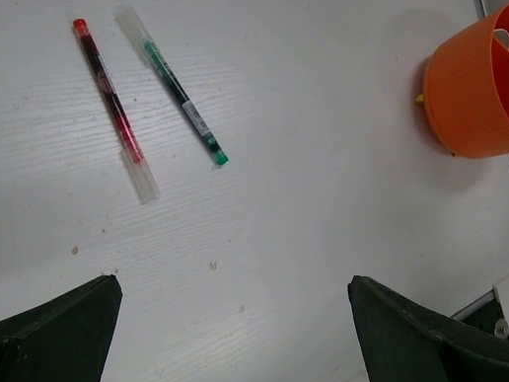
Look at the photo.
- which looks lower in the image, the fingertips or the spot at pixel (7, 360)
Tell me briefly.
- In the image, the spot at pixel (7, 360) appears lower than the fingertips.
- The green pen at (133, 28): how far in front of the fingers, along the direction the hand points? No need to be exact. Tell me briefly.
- About 0.24 m along the axis.
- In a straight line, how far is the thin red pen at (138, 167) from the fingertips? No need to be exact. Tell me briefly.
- 0.19 m.
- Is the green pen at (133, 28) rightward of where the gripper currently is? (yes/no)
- no
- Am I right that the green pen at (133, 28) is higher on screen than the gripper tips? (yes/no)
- Yes.
